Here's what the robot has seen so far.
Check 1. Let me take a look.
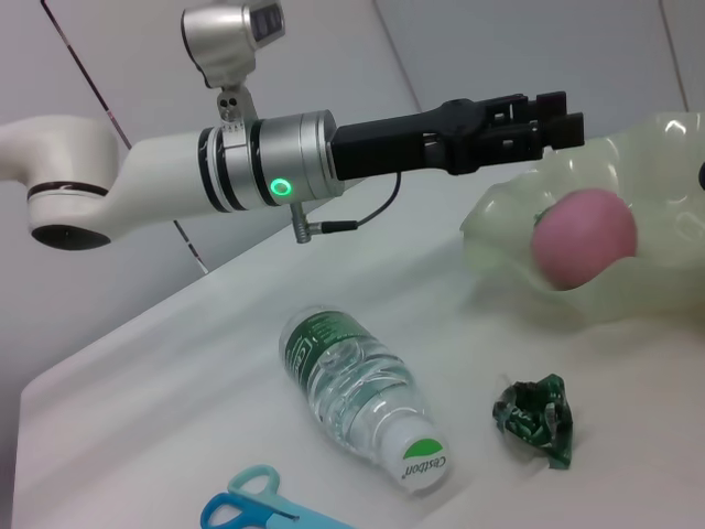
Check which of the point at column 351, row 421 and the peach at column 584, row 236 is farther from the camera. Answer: the peach at column 584, row 236
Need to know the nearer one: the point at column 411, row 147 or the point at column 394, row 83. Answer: the point at column 411, row 147
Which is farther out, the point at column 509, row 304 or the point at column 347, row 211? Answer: the point at column 347, row 211
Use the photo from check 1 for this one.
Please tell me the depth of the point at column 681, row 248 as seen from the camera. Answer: 17.3 inches
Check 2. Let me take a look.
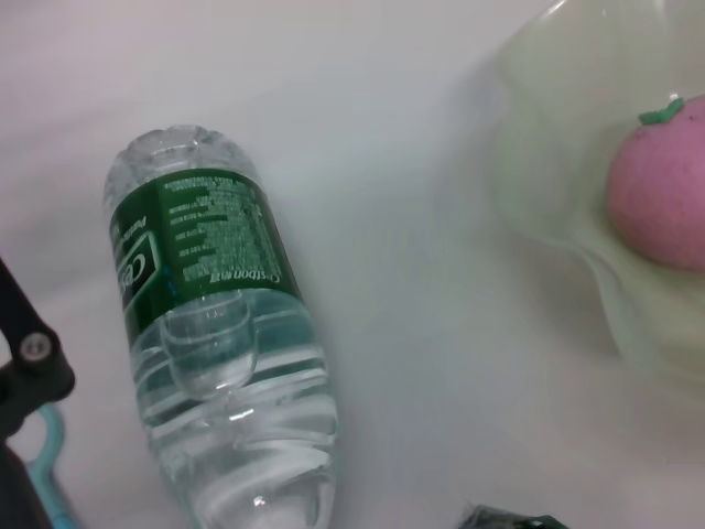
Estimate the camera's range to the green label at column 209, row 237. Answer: 8.5 inches
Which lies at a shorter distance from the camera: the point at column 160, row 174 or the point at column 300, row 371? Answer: the point at column 300, row 371
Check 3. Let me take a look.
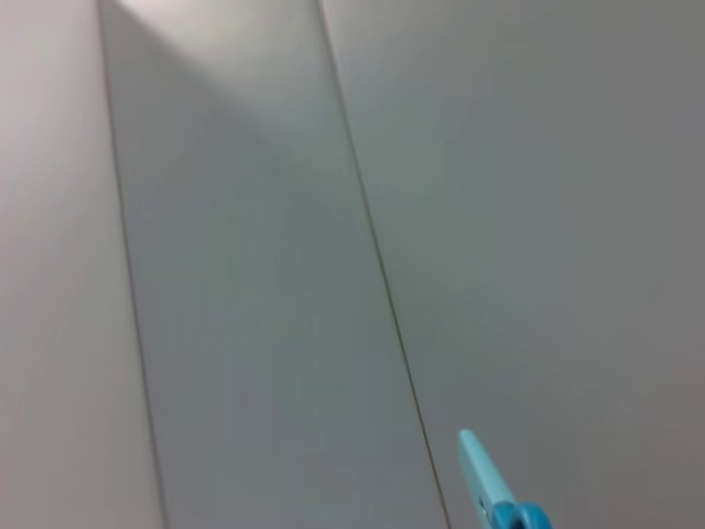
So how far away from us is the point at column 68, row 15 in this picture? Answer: 38.3 inches
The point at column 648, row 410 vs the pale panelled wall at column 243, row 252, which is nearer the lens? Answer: the point at column 648, row 410
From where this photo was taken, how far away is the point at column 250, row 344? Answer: 27.7 inches
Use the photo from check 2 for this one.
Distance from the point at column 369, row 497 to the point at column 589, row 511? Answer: 2.8 inches
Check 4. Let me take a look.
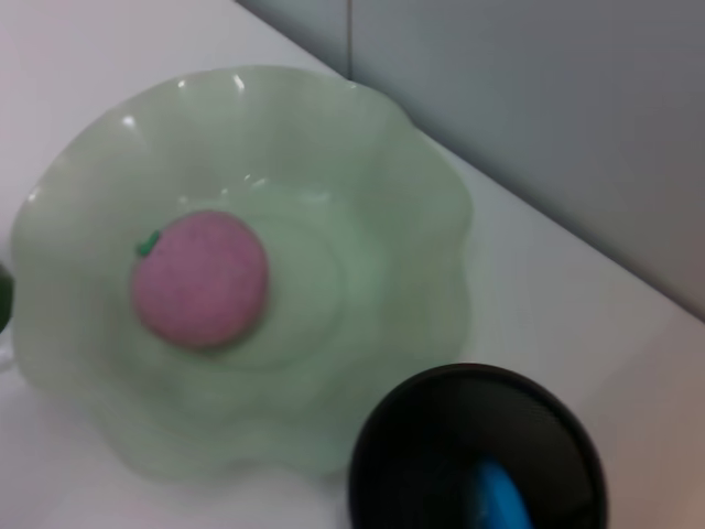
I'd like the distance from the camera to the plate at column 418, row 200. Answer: 13.4 inches
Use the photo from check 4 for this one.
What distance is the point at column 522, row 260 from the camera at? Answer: 14.6 inches
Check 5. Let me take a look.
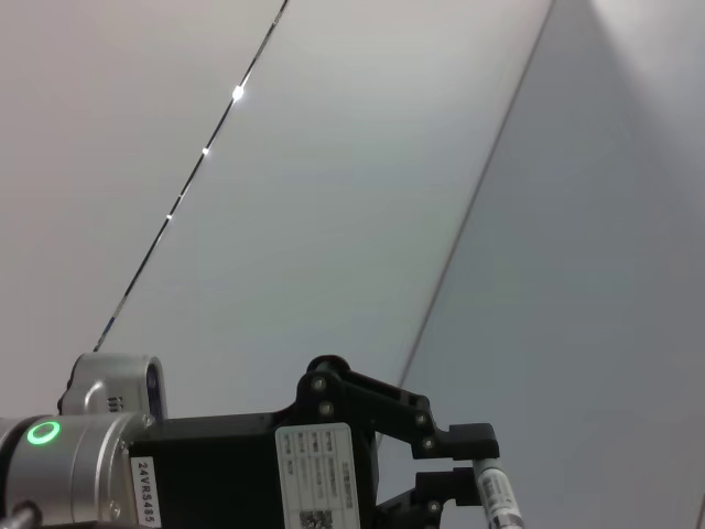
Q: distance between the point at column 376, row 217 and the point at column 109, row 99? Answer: 13.4 inches
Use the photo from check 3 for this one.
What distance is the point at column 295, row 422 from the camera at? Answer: 25.5 inches
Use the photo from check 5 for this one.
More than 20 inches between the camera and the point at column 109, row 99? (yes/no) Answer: yes
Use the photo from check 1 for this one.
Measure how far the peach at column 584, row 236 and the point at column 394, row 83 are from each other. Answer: 20.7 inches
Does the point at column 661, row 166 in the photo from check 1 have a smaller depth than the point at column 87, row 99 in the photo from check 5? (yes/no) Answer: yes
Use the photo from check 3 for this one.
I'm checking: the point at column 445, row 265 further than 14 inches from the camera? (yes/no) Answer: yes
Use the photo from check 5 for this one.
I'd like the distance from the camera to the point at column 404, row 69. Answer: 35.3 inches
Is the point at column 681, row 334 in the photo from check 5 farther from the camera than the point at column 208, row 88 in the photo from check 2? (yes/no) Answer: yes
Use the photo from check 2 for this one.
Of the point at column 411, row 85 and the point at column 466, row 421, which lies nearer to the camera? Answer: the point at column 466, row 421
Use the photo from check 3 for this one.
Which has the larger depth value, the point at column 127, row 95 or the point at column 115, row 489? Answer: the point at column 127, row 95
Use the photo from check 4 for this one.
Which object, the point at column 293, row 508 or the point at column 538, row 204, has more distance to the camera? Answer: the point at column 538, row 204
